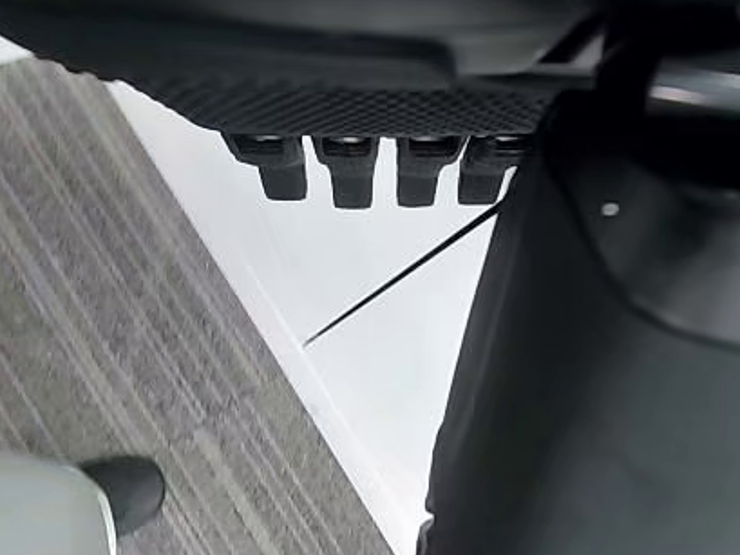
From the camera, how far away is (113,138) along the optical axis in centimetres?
59.3

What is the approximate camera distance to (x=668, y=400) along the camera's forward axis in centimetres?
4.6

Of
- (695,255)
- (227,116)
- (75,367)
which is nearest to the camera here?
(695,255)

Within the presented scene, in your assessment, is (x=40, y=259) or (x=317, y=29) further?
(x=40, y=259)

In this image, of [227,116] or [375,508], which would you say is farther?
[375,508]

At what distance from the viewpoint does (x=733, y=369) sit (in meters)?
0.044

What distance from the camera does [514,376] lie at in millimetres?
55

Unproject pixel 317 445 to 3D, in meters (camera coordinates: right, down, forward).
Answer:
(-0.056, 0.182, 0.591)

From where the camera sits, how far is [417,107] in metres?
0.072

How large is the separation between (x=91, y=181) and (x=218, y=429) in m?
0.290

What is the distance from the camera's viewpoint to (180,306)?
57.4 cm

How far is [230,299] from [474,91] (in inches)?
22.00

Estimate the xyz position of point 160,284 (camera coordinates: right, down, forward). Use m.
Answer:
(-0.219, 0.007, 0.572)

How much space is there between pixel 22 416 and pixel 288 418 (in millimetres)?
244

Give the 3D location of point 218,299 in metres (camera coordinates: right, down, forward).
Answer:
(-0.164, 0.023, 0.590)

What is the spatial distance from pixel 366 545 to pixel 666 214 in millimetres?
614

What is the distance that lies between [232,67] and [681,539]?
64mm

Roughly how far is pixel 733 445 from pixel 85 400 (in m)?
0.570

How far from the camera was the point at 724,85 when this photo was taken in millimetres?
47

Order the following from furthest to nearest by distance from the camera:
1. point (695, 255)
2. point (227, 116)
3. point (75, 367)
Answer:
point (75, 367) > point (227, 116) > point (695, 255)

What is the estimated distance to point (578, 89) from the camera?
5.3 centimetres

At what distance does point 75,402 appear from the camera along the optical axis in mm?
518

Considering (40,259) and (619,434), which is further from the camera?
(40,259)
